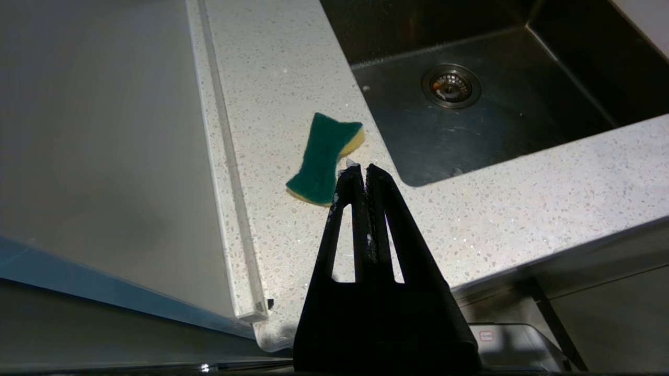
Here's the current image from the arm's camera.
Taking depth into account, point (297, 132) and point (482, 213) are 199 millimetres apart.
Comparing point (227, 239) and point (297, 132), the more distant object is point (297, 132).
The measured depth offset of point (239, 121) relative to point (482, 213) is 48 millimetres.
